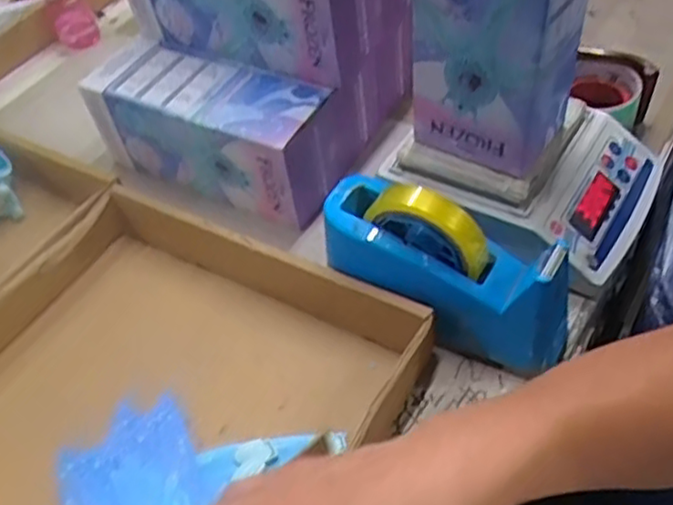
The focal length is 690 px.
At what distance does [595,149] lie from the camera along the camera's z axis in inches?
24.64

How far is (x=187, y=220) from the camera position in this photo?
616 millimetres

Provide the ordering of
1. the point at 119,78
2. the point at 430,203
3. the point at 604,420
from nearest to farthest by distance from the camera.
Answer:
the point at 604,420 → the point at 430,203 → the point at 119,78

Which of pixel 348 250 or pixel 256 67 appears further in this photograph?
pixel 256 67

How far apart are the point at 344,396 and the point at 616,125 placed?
370mm

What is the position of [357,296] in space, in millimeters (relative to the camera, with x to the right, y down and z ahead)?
(16, 36, 552)

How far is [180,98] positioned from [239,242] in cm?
16.6

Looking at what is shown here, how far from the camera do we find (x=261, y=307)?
0.612 meters

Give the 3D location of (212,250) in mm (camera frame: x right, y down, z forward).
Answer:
(-113, -2, 624)

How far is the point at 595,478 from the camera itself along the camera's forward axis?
0.325 m

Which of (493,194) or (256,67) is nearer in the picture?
(493,194)

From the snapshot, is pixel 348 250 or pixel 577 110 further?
pixel 577 110

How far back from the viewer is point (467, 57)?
1.729 feet

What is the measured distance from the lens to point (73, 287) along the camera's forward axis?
2.018 ft

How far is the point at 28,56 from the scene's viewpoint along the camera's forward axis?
94.7 cm

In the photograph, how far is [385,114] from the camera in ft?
2.507

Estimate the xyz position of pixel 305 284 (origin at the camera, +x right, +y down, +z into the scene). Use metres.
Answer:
(-0.027, 0.027, 0.580)

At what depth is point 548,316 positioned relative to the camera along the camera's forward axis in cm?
50.0

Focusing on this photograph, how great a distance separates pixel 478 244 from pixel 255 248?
193 mm

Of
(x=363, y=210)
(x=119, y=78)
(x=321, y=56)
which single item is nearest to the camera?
(x=363, y=210)

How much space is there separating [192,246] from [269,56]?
197mm

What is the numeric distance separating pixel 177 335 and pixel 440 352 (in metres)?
0.226

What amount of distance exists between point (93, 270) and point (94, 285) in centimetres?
1.6
